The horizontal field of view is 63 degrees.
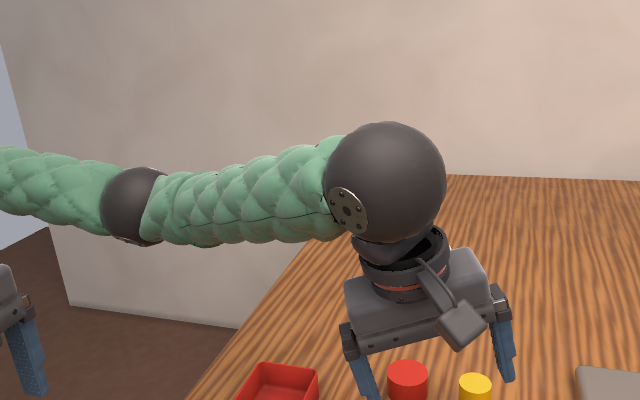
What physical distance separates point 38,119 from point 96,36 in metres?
0.479

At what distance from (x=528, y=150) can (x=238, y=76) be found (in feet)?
3.183

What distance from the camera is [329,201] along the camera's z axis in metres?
0.373

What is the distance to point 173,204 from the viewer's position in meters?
0.643

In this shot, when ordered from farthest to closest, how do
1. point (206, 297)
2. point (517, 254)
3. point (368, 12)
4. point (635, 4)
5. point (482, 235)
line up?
point (206, 297) → point (368, 12) → point (635, 4) → point (482, 235) → point (517, 254)

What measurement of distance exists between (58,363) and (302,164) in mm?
2048

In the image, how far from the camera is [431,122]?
165.1 centimetres

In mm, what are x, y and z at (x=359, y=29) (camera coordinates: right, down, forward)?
(121, -524, 1619)

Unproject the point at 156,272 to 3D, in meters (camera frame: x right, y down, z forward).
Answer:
(-0.693, 0.307, 2.234)

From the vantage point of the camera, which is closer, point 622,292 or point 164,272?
point 622,292

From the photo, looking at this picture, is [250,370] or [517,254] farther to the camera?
[517,254]

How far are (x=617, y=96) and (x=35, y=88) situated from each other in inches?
80.94

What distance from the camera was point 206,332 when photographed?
7.207 ft

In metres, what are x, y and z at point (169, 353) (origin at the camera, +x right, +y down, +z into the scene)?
(-0.593, 0.605, 2.078)

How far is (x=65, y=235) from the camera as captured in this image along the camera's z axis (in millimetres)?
2323

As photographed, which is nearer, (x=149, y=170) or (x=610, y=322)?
(x=149, y=170)

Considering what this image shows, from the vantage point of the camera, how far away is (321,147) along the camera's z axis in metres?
0.411

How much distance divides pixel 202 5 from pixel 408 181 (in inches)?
63.19

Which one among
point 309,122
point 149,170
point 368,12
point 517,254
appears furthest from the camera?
point 309,122

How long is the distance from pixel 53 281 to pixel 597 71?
8.531 feet

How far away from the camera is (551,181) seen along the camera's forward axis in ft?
4.895

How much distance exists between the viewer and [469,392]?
2.157ft

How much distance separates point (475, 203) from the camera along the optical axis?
1.374m
